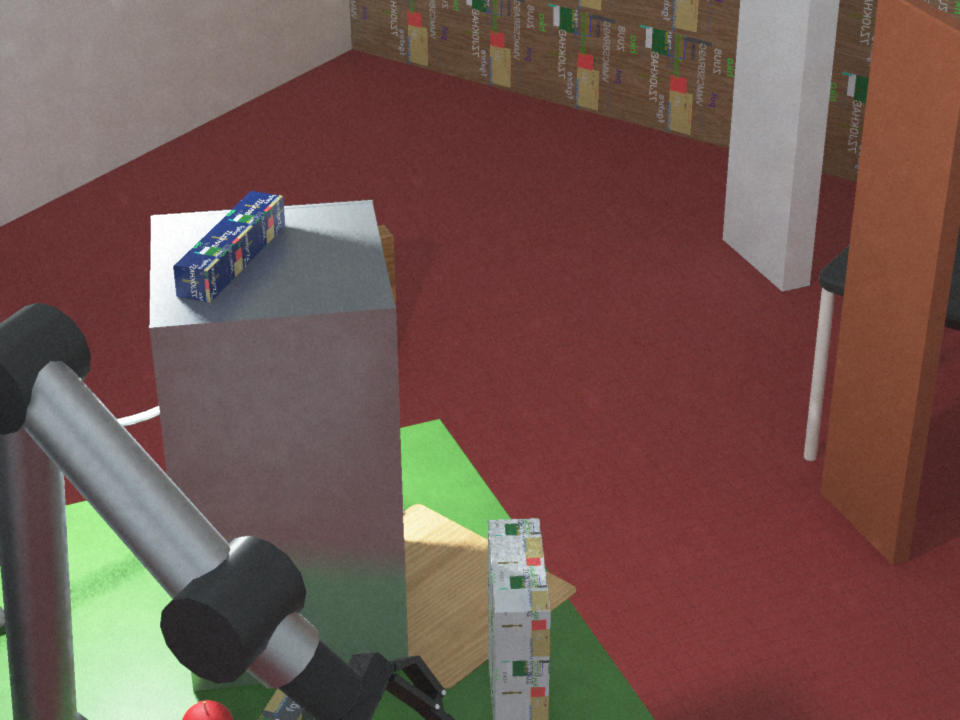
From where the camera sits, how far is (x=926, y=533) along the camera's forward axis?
3702 mm

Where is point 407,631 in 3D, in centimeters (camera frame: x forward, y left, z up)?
(210.7, 8.6, -32.3)

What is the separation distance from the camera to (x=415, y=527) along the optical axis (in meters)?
2.376

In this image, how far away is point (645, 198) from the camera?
504.3cm

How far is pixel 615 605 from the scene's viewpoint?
350.9cm

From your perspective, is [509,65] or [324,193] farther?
[509,65]

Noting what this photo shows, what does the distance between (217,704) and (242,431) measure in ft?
1.077

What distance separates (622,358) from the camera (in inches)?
169.42

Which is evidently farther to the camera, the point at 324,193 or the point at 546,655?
the point at 324,193

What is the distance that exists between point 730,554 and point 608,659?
1.537 metres

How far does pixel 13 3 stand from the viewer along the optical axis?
472.0 centimetres

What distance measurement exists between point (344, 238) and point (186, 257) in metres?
0.201

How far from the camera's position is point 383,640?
83.00 inches

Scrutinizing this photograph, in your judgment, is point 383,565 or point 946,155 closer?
point 383,565

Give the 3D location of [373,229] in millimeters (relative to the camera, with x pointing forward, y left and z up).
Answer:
(2028, 122, 149)

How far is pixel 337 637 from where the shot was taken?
6.875ft

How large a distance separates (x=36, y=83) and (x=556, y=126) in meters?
1.574
